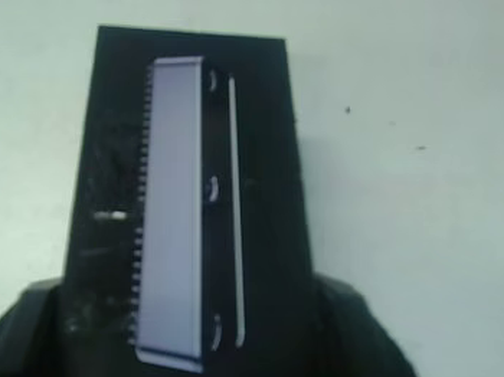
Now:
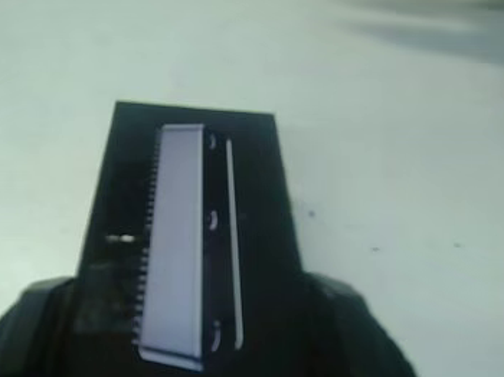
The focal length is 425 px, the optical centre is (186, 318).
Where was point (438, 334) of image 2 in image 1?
[490, 244]
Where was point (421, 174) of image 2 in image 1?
[474, 61]
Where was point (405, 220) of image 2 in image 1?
[456, 116]
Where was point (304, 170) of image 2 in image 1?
[340, 61]
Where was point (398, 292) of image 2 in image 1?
[445, 198]
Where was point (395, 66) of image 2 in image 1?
out of view
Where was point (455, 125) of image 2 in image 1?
out of view
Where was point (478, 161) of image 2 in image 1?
out of view
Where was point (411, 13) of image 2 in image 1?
out of view
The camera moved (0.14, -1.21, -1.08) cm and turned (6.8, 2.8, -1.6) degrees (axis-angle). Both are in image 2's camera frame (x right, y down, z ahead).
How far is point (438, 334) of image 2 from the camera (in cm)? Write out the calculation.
Same point in image 1: (490, 244)
Lens distortion: small
Without the rotation = (490, 244) rotated by (-6.8, -2.8, 1.6) degrees = (457, 305)
Shift in y = 305 - 334 = -29 px
Pixels from centre = 305 - 318 = -13 px
Depth = (focal length · move down - pixels from centre · move ahead) / shift = (425 · (-1.21) - (-13) · (-1.08)) / (-29) = (-514.25 - 14.04) / (-29) = -528.29 / (-29) = 18.2 cm
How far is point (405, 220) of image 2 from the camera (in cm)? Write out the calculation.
Same point in image 1: (456, 116)
Lens distortion: small
Without the rotation = (456, 116) rotated by (-6.8, -2.8, 1.6) degrees = (421, 186)
Shift in y = 186 - 220 = -34 px
Pixels from centre = 186 - 318 = -132 px
Depth = (focal length · move down - pixels from centre · move ahead) / shift = (425 · (-1.21) - (-132) · (-1.08)) / (-34) = (-514.25 - 142.56) / (-34) = -656.81 / (-34) = 19.3 cm
